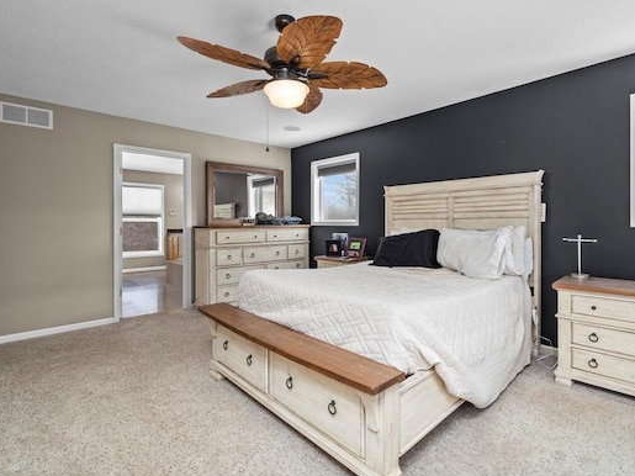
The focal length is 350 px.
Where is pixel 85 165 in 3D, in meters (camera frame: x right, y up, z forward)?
(-2.59, 0.81, 3.95)

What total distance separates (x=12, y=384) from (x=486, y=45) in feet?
13.8

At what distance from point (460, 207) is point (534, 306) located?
112 cm

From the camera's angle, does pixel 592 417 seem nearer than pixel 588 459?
No

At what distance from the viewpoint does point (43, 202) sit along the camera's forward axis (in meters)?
3.72

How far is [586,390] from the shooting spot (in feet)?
7.71

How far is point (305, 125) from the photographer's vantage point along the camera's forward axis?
14.6 feet

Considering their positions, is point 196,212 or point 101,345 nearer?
point 101,345

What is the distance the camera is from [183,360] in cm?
300

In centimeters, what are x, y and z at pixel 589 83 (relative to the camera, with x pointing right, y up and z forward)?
(222, 126, 273)

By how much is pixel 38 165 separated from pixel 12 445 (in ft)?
9.42

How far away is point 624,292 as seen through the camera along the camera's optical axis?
7.05 feet

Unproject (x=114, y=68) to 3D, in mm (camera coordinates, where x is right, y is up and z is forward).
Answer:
(-1675, 1402, 2893)

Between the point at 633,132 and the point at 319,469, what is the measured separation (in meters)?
3.14

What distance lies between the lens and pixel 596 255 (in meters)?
2.73

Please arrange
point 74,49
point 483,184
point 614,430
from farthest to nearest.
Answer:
1. point 483,184
2. point 74,49
3. point 614,430

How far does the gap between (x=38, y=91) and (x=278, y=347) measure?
140 inches

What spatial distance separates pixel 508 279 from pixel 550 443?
1.20 m

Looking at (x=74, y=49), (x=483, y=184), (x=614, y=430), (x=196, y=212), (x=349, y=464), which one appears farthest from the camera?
(x=196, y=212)

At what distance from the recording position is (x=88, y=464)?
5.68 ft

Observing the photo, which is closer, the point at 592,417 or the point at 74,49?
the point at 592,417

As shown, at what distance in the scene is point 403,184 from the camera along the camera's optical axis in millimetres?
4162

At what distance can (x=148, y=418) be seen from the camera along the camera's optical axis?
211 centimetres
